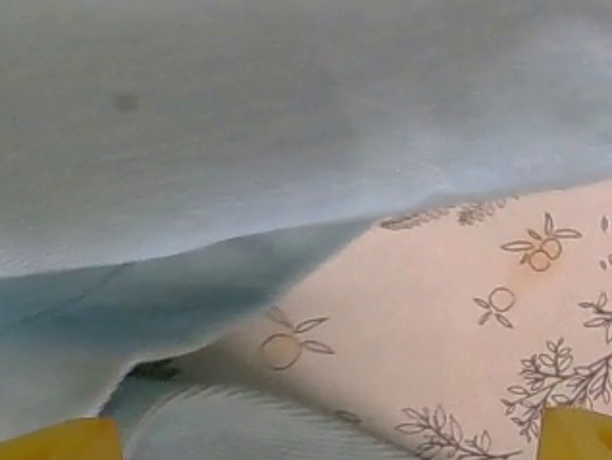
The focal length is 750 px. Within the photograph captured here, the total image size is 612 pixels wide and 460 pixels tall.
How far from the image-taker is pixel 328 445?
0.167 metres

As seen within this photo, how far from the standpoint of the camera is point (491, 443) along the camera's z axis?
0.175m

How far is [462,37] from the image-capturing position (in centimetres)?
16.5

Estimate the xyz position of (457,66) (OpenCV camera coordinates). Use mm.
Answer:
(34, -37, 165)

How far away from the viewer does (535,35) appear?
0.169 meters

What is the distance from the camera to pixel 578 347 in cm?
17.7

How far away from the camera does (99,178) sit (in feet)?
0.480

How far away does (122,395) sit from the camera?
0.504 feet

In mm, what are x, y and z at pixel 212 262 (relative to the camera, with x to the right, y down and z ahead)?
(-19, 7, 156)

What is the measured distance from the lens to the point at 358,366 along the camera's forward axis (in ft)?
0.551

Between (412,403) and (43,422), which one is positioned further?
(412,403)

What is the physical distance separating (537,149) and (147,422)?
10.3cm

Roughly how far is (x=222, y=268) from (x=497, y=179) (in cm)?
6.4

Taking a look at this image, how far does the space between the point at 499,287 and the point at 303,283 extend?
0.150 ft

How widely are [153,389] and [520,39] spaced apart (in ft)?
0.365

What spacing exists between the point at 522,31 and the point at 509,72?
1.0 cm

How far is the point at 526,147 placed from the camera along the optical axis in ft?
0.554

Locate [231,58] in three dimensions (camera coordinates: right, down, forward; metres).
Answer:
(-0.016, -0.036, 0.156)

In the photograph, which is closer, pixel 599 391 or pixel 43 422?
pixel 43 422
